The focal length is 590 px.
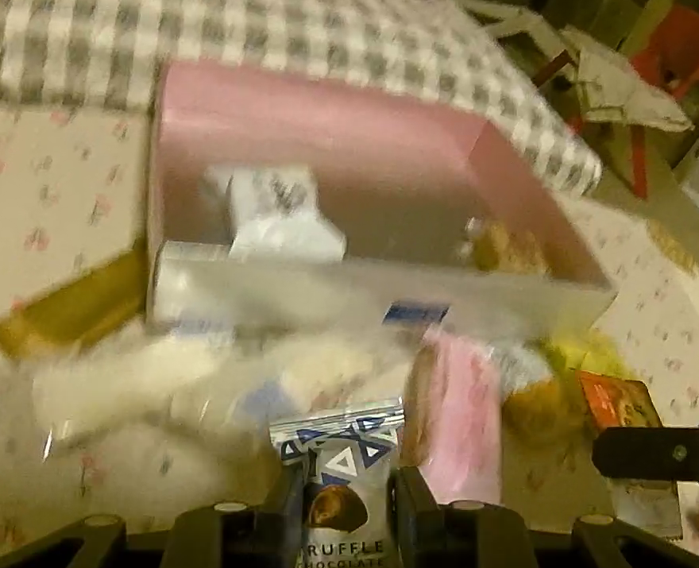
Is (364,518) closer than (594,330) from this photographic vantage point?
Yes

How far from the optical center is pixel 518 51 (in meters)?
1.889

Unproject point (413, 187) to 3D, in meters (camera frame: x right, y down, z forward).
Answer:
(0.045, -0.068, 0.412)

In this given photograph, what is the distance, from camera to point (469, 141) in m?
0.456

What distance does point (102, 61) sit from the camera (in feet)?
1.141

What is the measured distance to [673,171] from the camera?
1.676m

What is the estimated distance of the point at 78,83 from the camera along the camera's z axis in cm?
34.9

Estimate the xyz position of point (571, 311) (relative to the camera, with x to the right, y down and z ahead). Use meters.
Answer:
(0.125, 0.014, 0.316)

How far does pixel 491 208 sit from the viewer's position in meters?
0.431

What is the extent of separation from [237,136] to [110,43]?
0.109 metres

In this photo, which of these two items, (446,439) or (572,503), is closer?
(446,439)

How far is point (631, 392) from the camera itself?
30.6cm

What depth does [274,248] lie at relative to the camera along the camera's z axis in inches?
11.57

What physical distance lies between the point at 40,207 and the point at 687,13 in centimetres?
158.4

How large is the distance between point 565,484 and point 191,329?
20.0cm

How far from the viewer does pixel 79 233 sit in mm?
290

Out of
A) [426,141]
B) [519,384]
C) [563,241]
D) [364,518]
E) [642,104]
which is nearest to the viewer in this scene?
[364,518]

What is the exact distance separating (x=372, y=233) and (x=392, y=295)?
0.094 metres

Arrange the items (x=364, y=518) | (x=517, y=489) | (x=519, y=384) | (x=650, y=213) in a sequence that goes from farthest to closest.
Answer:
(x=650, y=213), (x=519, y=384), (x=517, y=489), (x=364, y=518)

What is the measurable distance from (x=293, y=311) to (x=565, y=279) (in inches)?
7.22

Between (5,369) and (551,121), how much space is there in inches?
18.17

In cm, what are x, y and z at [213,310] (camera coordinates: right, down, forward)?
(-5.9, 1.1, 25.3)

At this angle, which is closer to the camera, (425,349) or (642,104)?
(425,349)
